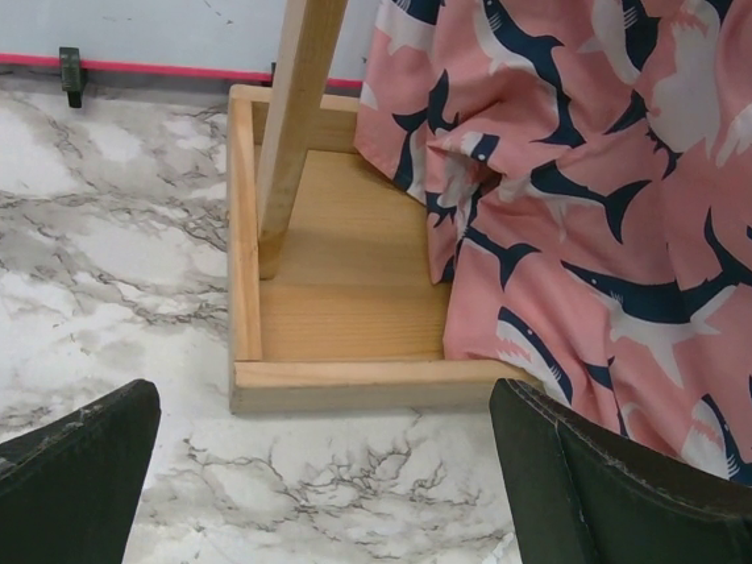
Q1. What's the spacing between the jaw tips and the wooden rack at <336, 301>?
A1. 27.1 cm.

